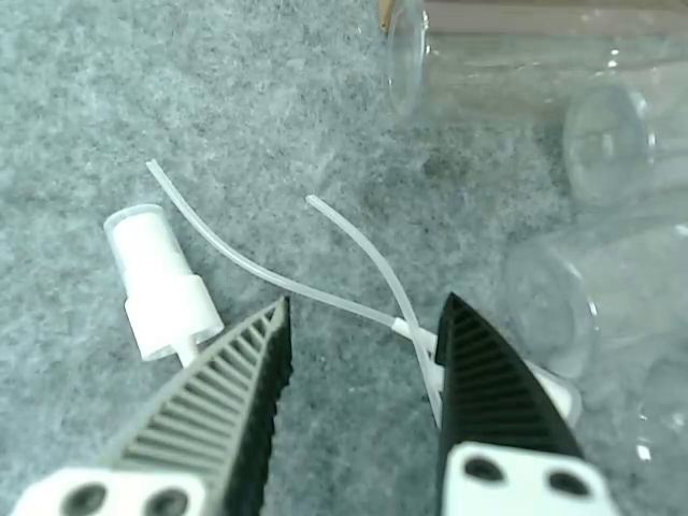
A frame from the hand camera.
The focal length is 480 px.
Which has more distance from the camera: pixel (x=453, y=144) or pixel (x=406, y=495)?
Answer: Pixel (x=453, y=144).
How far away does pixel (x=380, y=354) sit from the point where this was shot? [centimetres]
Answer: 15.1 centimeters.
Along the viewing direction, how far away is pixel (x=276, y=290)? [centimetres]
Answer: 15.1 centimeters.
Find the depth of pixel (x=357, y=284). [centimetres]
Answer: 15.4 centimeters.
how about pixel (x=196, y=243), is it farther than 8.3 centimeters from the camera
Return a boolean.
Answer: True
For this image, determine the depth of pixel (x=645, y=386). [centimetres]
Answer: 14.6 centimeters.
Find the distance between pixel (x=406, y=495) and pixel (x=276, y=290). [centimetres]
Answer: 7.2 centimeters.
